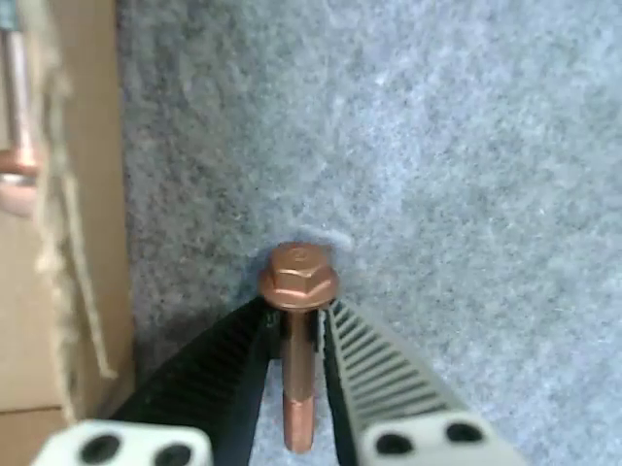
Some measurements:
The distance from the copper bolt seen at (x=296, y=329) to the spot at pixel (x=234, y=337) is 0.02 m.
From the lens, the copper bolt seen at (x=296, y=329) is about 0.11 m away.
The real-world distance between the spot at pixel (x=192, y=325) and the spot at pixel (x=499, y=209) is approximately 0.09 m.
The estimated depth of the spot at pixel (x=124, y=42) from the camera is 0.08 m.
